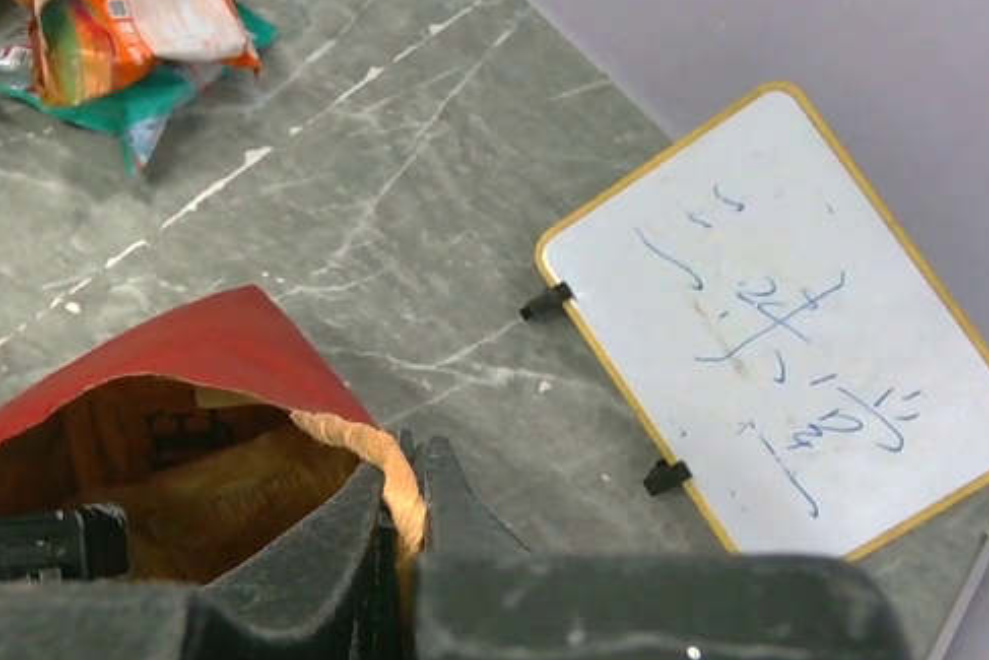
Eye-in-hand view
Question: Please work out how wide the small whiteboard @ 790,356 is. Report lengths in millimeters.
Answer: 210 millimeters

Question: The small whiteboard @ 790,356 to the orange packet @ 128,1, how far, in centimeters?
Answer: 48.3 centimeters

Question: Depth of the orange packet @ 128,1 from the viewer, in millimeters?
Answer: 491 millimeters

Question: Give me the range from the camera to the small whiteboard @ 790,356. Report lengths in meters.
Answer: 0.534 meters

